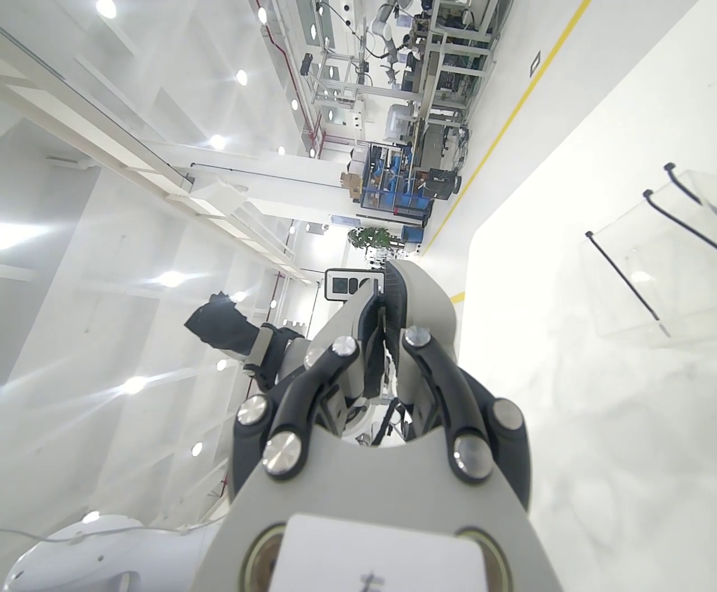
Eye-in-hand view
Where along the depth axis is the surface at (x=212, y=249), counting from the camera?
5.24 metres.
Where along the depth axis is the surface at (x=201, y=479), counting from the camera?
5.20 metres.
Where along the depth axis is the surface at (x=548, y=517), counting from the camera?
0.26 metres.
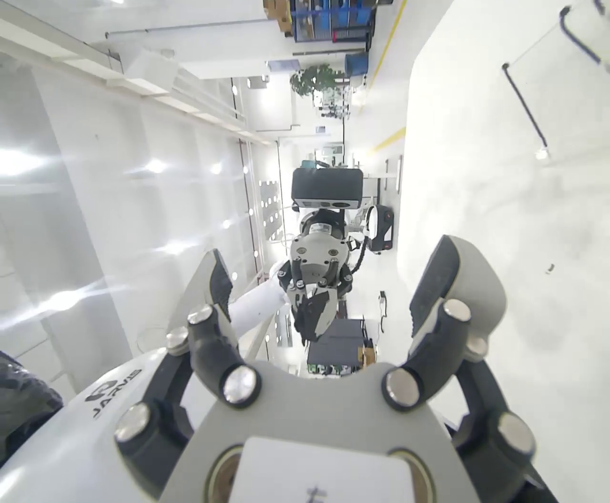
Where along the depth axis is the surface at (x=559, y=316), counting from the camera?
0.19 metres.
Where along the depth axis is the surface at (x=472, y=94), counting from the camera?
0.32 metres.
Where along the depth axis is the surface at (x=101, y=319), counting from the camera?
3.64 metres.
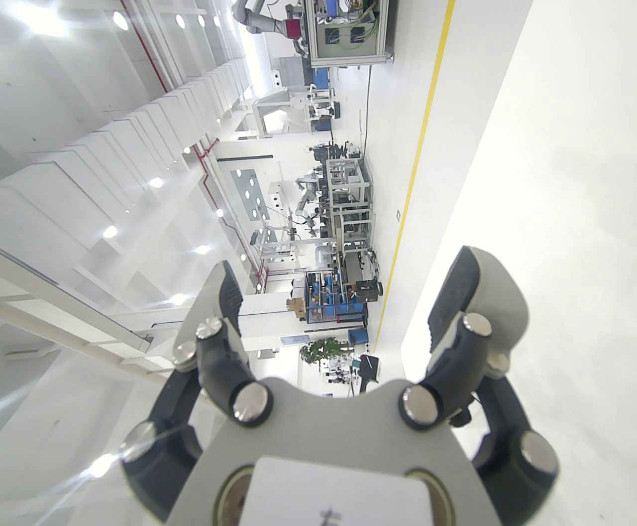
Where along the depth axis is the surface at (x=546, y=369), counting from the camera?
0.24 metres.
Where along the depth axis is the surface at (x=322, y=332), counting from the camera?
5.65 metres.
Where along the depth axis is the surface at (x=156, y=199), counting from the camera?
4.41 metres.
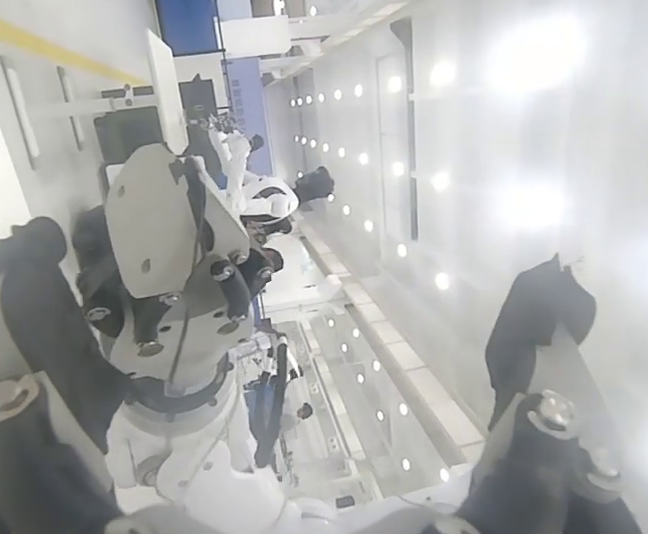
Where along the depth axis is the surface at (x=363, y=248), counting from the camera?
7.58 metres.
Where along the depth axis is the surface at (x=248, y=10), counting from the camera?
5.80 metres.
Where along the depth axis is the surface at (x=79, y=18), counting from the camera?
2.96 metres.
